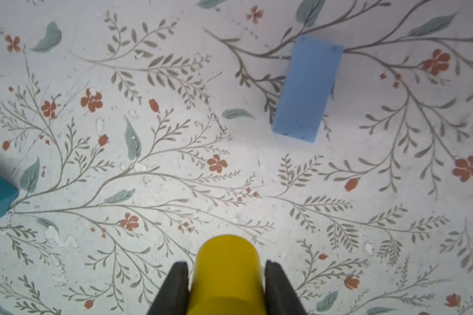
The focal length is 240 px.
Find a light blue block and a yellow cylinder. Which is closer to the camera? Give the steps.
Light blue block: pixel (308, 89), depth ≈ 15.6 cm
Yellow cylinder: pixel (226, 299), depth ≈ 7.6 cm
Depths: 7.6 < 15.6
Answer: yellow cylinder
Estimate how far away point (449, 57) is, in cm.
16.0
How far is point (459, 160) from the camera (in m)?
0.172
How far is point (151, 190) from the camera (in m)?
0.194
